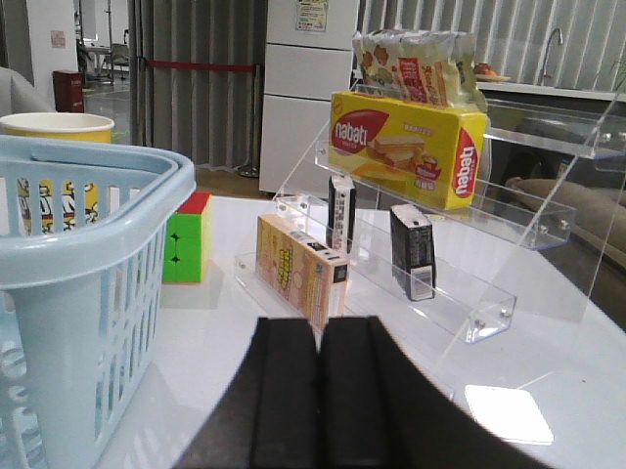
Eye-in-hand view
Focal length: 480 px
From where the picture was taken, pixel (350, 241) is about 20 in away.
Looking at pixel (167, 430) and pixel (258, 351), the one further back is pixel (167, 430).
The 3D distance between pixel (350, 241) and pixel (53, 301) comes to 13 in.
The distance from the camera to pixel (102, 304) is 10 in.
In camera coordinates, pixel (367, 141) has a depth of 21 in.
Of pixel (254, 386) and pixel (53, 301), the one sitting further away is pixel (53, 301).
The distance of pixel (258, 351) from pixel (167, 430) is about 12 in.
